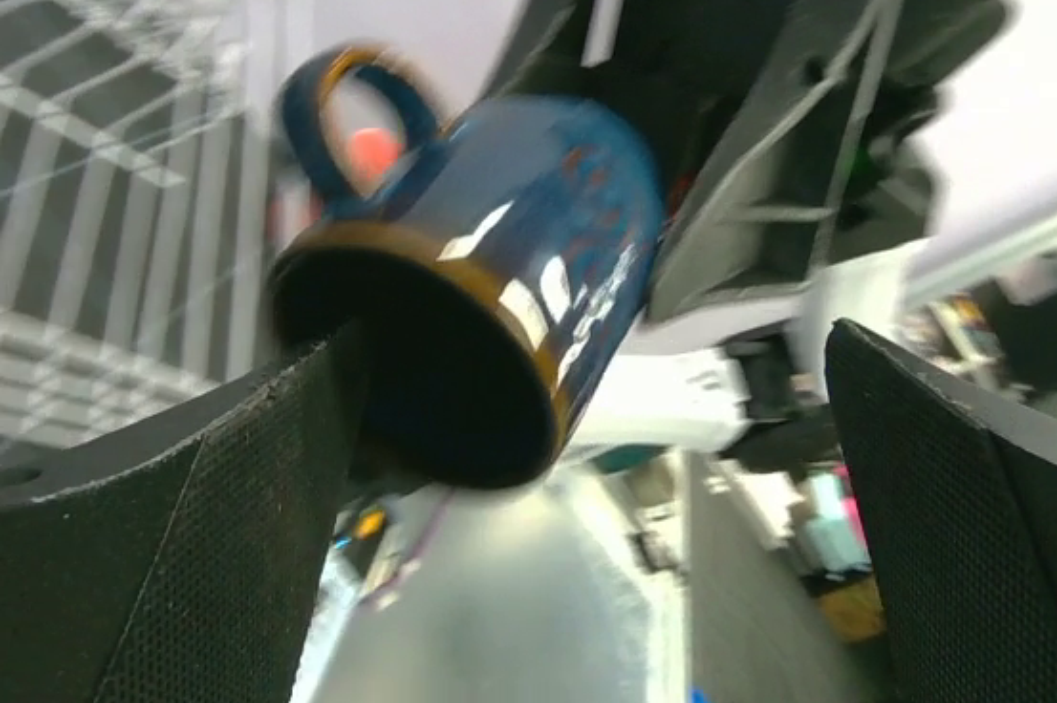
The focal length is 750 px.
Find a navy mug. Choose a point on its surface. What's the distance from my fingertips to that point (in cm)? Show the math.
Where the fingertips would meet: pixel (596, 346), depth ≈ 14.9 cm
Navy mug: pixel (490, 270), depth ≈ 12.1 cm
Forward = object depth - fingertip depth = 12.1 - 14.9 = -2.8 cm
Right of the fingertips ≈ -1.6 cm
Down from the fingertips ≈ -1.6 cm
Total distance = √(forward² + right² + down²) = √((-2.8)² + (-1.6)² + (-1.6)²) = 3.6 cm
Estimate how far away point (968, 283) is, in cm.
72.2
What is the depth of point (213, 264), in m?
0.522
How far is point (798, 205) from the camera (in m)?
0.215
